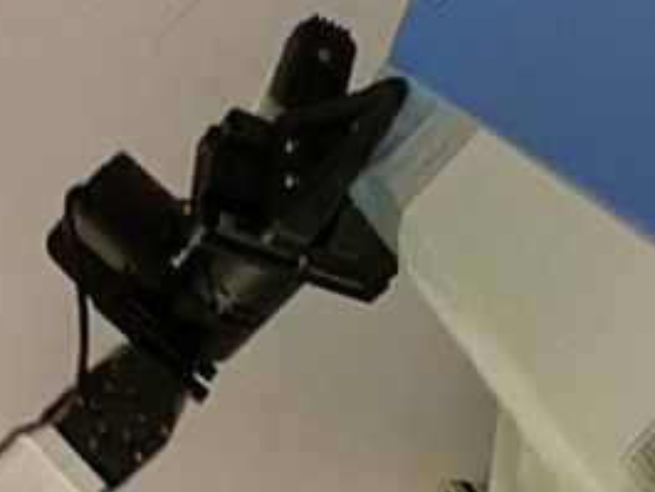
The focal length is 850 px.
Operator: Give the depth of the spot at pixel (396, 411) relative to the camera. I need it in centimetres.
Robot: ~67.8 centimetres
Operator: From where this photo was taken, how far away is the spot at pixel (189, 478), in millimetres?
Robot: ~672 millimetres
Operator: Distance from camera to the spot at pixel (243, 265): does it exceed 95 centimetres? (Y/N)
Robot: N
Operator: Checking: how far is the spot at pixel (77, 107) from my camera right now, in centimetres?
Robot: ~66.4 centimetres
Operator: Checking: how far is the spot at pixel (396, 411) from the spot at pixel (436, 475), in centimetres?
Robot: ~6.5 centimetres
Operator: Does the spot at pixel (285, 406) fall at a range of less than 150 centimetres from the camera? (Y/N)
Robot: Y
